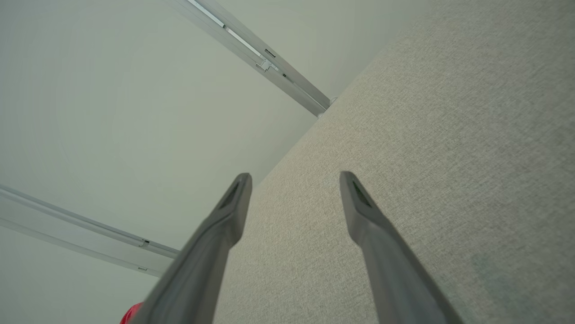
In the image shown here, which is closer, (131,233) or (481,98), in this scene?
(481,98)

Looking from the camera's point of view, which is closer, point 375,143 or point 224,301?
point 375,143

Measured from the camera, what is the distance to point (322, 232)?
0.252 m

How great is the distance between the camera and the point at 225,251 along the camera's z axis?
7.6cm

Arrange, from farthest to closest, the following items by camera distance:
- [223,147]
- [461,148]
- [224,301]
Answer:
[223,147] → [224,301] → [461,148]

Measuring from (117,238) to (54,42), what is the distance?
85.2 centimetres

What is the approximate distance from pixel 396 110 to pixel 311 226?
0.170 meters

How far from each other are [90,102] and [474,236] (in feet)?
3.296

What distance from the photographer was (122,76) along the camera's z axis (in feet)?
2.244

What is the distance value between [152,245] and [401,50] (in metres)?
1.282

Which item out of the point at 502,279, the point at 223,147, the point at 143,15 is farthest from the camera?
the point at 223,147

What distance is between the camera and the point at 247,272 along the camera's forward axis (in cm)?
34.2

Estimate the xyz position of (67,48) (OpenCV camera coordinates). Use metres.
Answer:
(-0.663, -0.340, 0.636)

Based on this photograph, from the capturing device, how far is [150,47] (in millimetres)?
642

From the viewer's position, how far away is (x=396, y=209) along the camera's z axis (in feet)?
0.639

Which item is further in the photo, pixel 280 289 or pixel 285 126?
pixel 285 126

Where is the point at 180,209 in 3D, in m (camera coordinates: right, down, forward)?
(-0.470, 0.215, 0.983)

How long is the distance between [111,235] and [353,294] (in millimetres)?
1265

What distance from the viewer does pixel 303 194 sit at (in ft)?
1.062

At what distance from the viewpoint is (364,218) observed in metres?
0.078

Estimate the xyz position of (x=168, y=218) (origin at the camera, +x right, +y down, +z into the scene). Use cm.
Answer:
(-54.0, 26.3, 101.1)

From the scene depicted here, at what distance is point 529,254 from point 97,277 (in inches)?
52.31

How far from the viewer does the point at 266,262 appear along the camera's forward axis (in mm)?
313
